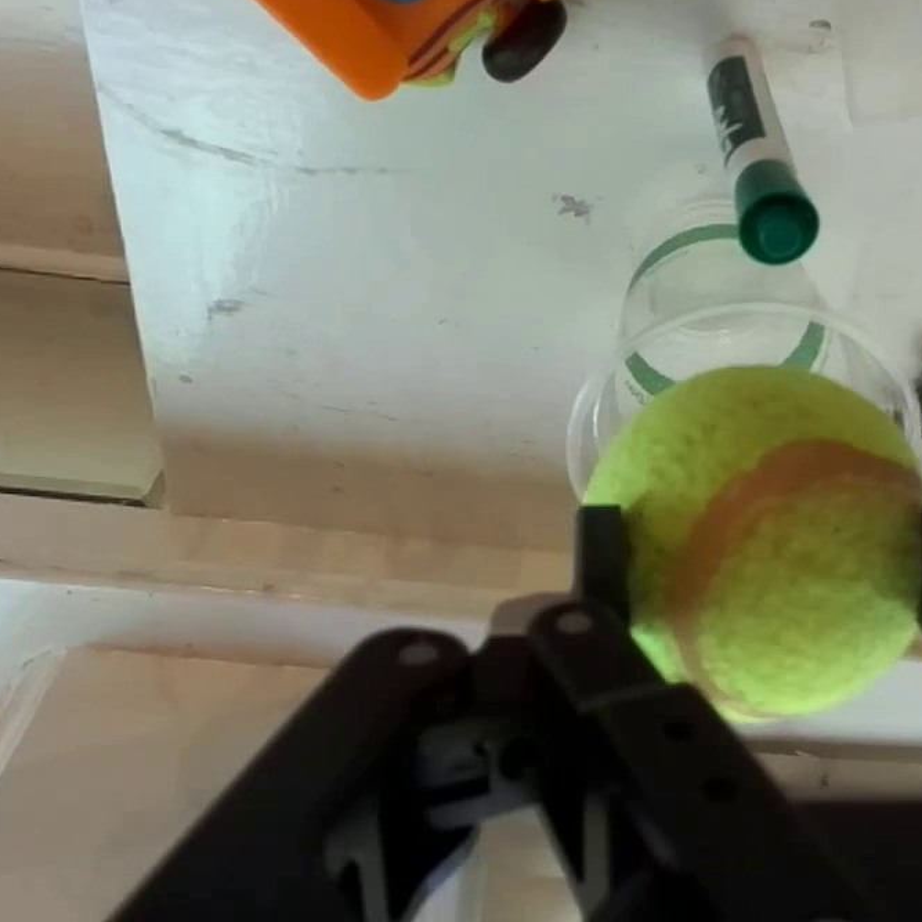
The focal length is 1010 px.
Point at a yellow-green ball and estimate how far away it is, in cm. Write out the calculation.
Pixel: (756, 470)
Edges: (709, 373), (832, 703)
Apparent span = sqrt((832 - 709)^2 + (703 - 373)^2) = 352 px
Physical span ≈ 5.7 cm
Distance from the camera = focal length * physical span / apparent span = 1010 * 5.7 / 352 = 16.4 cm
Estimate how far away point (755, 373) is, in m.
0.173
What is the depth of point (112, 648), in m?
0.375
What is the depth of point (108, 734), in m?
0.349
